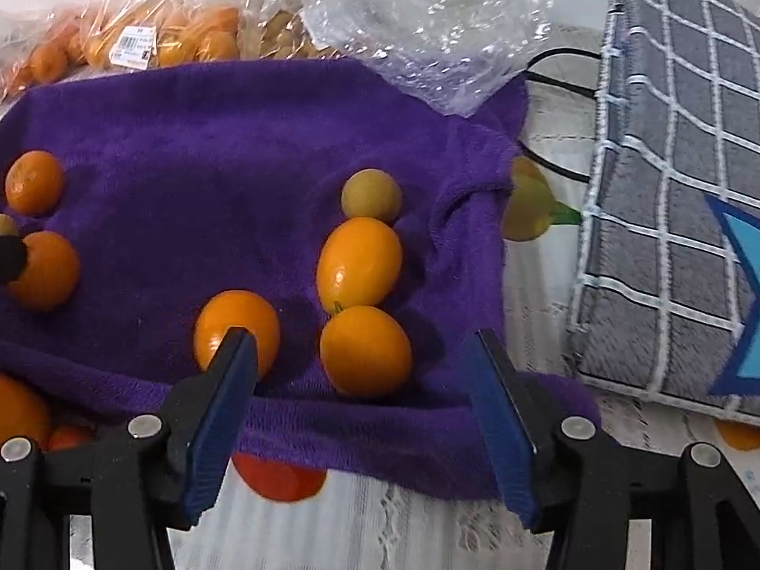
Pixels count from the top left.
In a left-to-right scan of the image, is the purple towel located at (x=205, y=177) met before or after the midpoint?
Before
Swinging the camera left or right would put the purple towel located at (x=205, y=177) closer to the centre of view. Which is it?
Left
